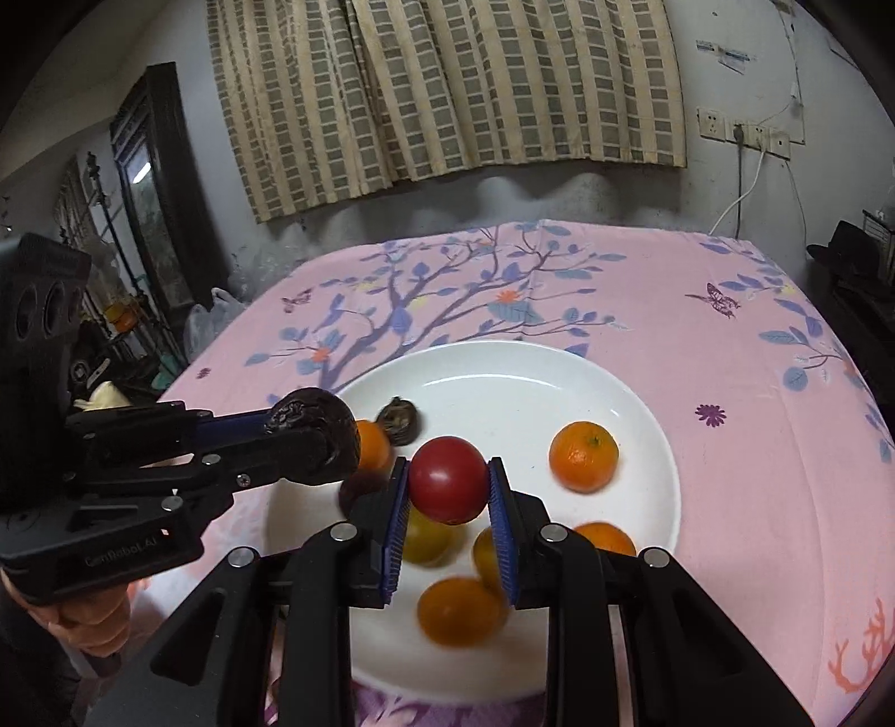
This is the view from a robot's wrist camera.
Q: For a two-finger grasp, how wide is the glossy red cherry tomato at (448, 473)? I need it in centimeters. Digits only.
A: 2.6
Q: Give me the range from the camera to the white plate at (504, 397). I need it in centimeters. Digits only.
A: 26.4
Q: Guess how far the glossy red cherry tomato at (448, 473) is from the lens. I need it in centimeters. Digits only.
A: 10.6
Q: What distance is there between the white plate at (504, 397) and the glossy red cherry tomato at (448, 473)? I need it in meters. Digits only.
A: 0.164
